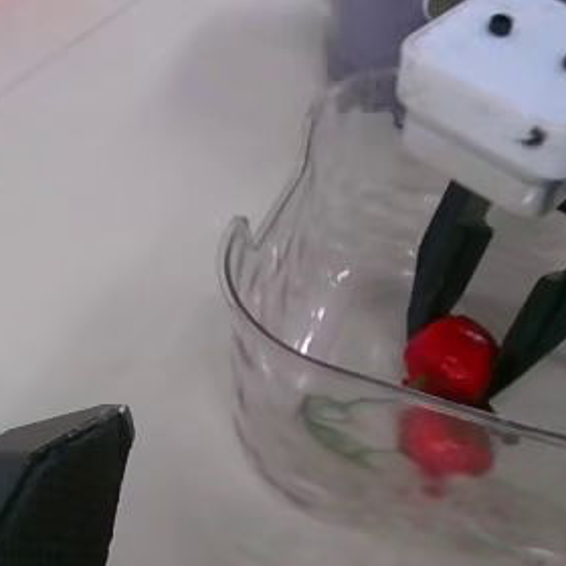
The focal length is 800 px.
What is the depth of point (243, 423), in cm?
25.6
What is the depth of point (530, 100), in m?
0.160
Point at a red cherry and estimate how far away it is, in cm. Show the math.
Position in the image: (451, 356)
Opposite edges: (410, 342), (492, 370)
Apparent size = √((492 - 410)² + (370 - 342)²) = 87 px
Actual size ≈ 2.8 cm
Depth = focal length × actual size / apparent size = 800 × 2.8 / 87 = 25.7 cm
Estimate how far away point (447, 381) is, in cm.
26.0
